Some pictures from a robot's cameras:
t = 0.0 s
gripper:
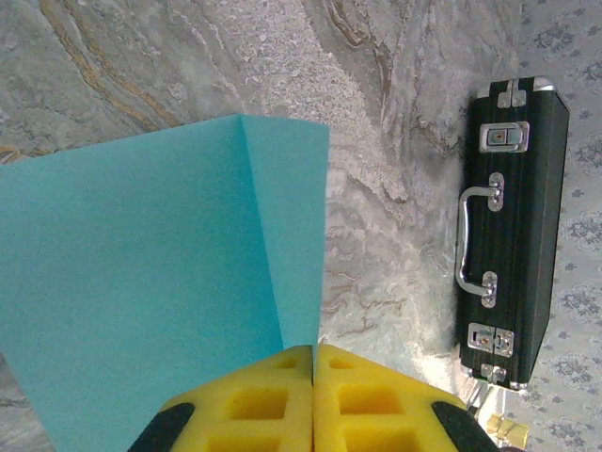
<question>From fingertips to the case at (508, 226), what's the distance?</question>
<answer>roughly 30.9 centimeters</answer>
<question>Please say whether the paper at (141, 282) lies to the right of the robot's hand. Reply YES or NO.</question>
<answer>NO</answer>
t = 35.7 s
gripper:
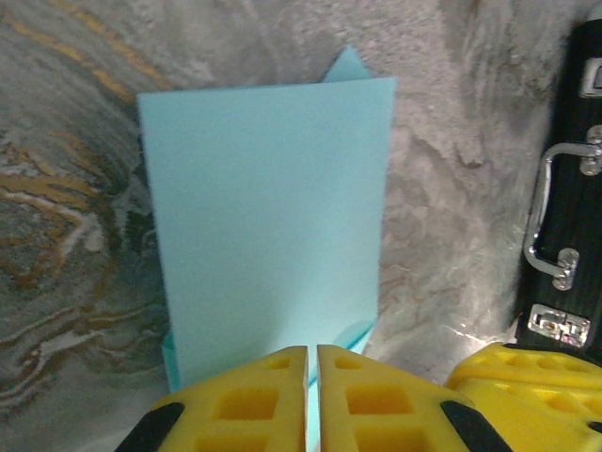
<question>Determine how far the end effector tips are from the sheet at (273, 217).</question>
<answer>roughly 4.0 centimeters</answer>
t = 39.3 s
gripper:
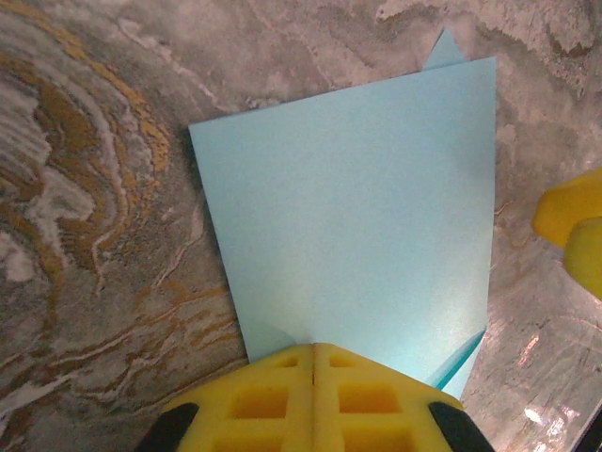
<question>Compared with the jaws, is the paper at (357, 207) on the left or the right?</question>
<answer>right</answer>
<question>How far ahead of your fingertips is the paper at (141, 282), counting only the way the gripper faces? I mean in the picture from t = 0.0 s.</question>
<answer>roughly 2.9 centimeters</answer>
